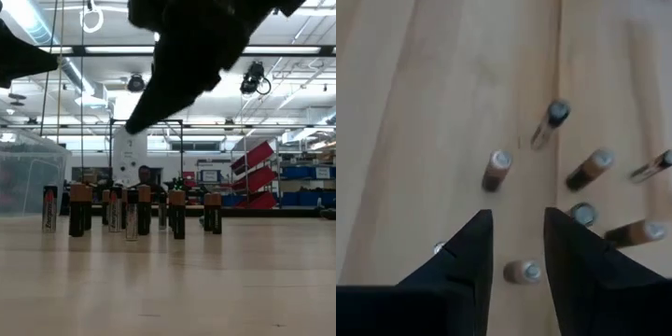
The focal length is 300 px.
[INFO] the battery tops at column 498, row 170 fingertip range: 73 mm
